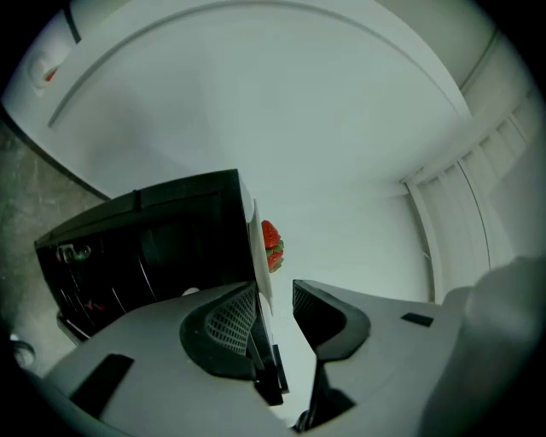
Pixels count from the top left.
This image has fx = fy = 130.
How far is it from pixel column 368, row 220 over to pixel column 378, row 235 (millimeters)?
168
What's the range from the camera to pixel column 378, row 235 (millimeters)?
943
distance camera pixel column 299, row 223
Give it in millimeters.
928
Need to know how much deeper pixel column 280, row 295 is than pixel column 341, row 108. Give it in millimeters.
397
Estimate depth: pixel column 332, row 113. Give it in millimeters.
417
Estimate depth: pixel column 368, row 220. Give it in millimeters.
976
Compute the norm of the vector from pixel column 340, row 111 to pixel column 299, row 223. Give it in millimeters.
715
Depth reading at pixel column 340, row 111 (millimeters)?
404
